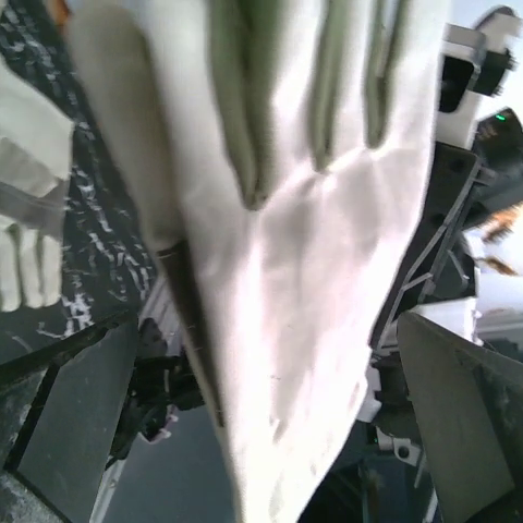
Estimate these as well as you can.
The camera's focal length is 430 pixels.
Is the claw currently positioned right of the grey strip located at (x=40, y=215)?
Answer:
Yes.
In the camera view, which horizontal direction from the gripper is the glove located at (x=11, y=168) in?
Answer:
Left.
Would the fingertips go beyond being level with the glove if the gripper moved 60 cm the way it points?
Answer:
Yes.
